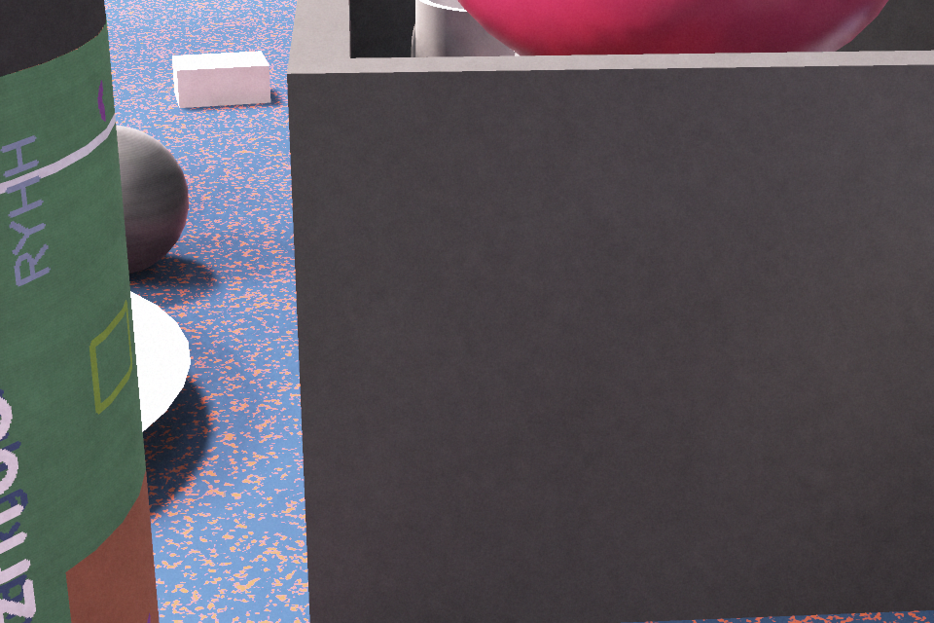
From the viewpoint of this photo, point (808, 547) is 0.32 metres away.
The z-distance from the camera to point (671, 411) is 0.31 metres.
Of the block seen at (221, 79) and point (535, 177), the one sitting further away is the block seen at (221, 79).
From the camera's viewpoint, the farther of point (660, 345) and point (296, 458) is point (296, 458).
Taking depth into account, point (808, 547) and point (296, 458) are 0.14 metres apart.
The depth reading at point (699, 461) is 0.31 metres.
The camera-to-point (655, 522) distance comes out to 0.32 metres.
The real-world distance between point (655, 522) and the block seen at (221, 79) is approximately 0.45 metres.
